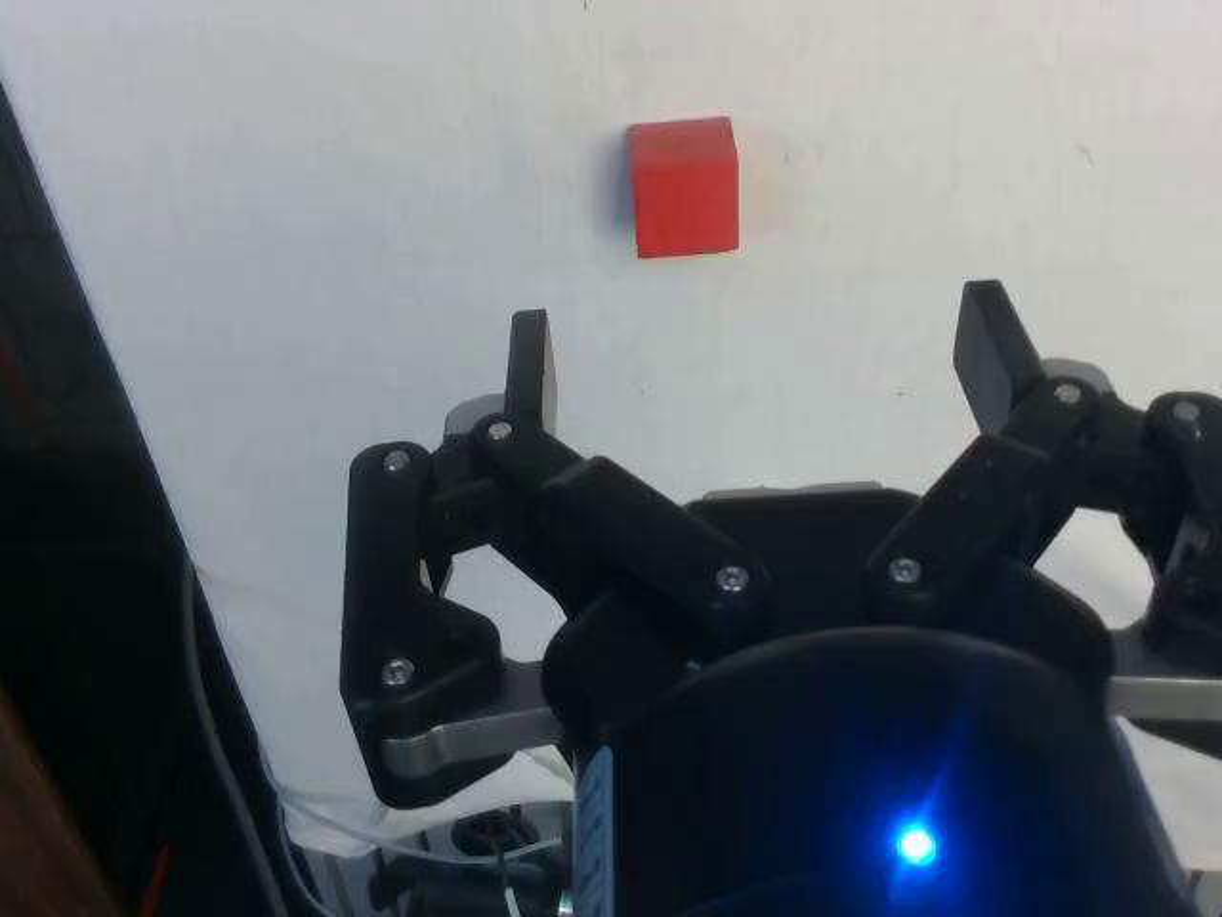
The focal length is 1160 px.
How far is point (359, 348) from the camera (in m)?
0.661
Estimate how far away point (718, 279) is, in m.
0.633
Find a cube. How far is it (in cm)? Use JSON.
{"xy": [684, 186], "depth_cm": 54.4}
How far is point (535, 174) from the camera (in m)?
0.595
